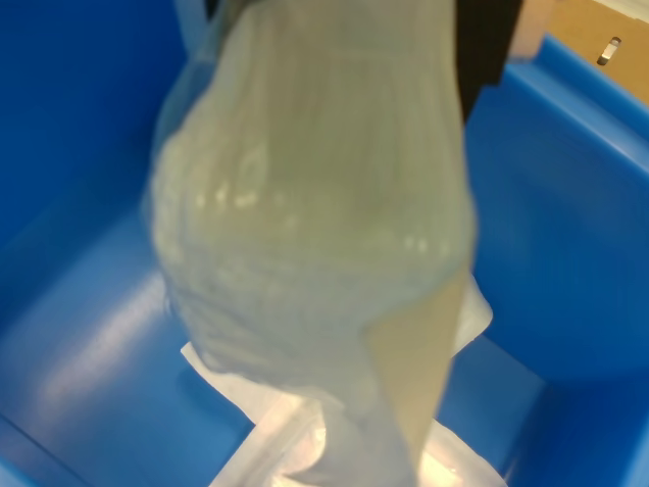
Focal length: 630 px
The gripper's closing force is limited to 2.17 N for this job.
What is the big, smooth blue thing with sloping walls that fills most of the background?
It looks like a blue plastic bin, seen from above.
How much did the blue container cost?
The photo can't show what the blue container cost, so I can't tell.
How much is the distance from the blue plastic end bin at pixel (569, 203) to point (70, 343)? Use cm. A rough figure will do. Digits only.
17
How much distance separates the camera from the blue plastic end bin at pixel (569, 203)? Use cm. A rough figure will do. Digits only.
17
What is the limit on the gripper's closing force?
2.17 N
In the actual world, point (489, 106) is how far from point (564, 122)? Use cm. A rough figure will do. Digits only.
2
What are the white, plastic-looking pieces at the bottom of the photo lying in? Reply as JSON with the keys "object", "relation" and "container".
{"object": "white plastic-looking pieces", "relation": "in", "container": "blue bin"}
